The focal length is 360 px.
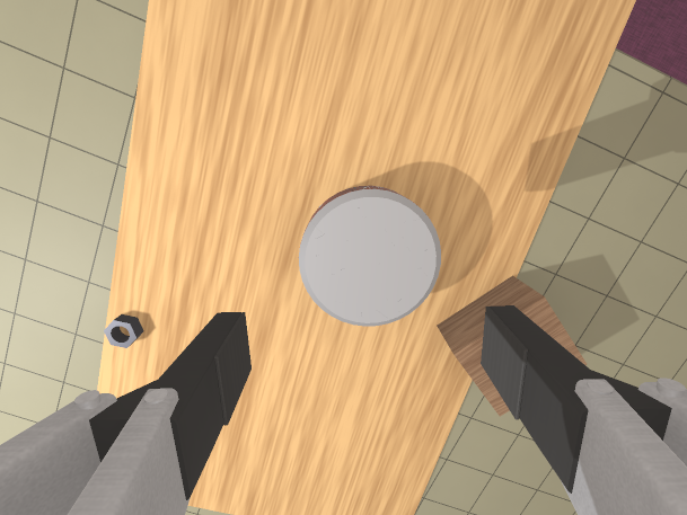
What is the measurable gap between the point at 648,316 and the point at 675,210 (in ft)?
0.255

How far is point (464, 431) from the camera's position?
0.288 meters

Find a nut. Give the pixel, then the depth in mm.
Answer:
[119,335], 255 mm

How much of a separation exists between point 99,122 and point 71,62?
3.5 centimetres

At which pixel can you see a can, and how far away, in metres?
(369, 256), 0.210 metres

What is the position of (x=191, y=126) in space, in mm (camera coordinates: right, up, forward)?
(-94, 81, 223)

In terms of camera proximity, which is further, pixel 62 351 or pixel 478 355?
pixel 62 351

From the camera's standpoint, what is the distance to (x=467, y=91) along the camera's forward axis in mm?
220

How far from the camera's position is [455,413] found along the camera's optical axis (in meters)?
0.281

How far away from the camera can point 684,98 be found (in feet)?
0.736

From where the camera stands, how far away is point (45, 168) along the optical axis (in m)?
0.230

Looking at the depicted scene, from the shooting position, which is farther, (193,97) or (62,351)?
(62,351)

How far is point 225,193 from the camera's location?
0.234m

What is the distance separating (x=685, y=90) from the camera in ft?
0.732

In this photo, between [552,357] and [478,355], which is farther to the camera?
[478,355]

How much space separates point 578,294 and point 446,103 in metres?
0.165

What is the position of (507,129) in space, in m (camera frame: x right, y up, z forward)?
(0.103, 0.081, 0.226)

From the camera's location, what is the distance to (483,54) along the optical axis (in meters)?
0.214

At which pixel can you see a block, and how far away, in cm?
[470, 330], 23.1 cm
